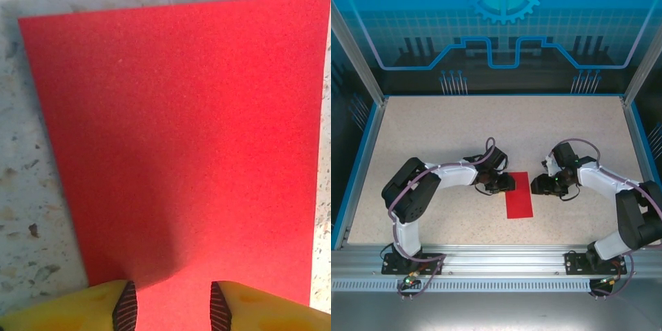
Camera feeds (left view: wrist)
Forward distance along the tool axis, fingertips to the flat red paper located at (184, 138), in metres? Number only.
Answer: 0.015
